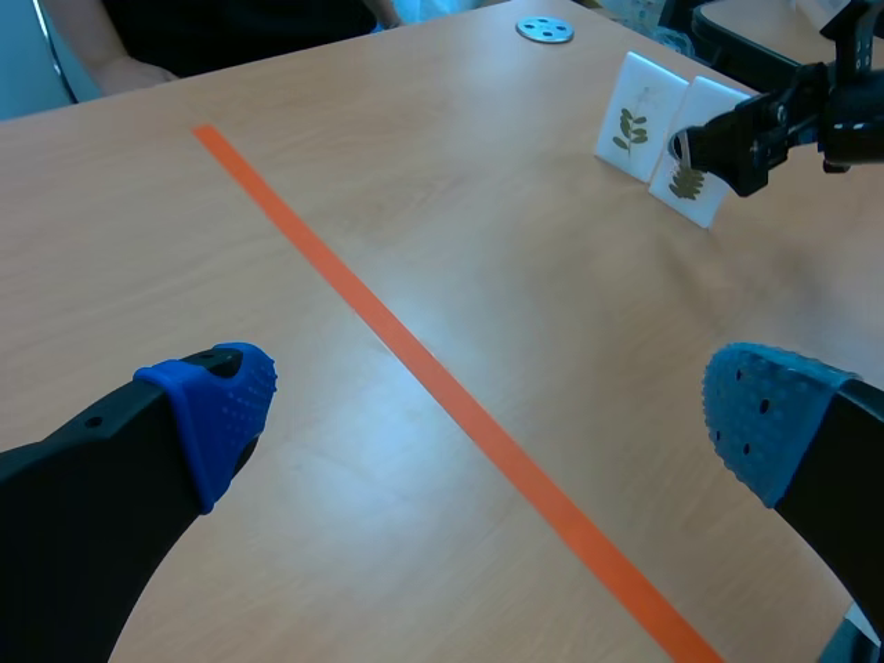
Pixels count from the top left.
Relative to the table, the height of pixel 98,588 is 0.21 m.
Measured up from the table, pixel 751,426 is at 0.21 m.
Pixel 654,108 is 0.06 m above the table.
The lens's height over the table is 0.29 m.
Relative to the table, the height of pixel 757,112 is 0.12 m.
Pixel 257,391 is 0.20 m above the table.
